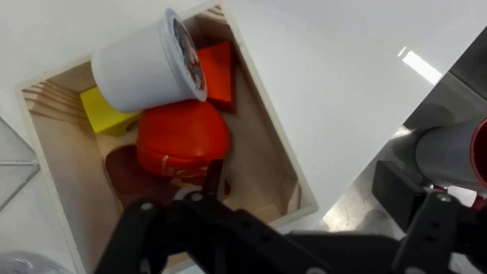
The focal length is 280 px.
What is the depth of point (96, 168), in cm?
19.5
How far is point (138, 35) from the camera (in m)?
0.136
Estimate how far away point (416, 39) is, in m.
0.217
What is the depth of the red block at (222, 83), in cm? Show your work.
Real span ≈ 4.8 cm
Edges: (214, 44), (229, 112)
Span in pixels = √((229 - 214)² + (112 - 44)²) = 70 px
Depth = focal length × real span / span in pixels = 280 × 4.8 / 70 = 19.2 cm
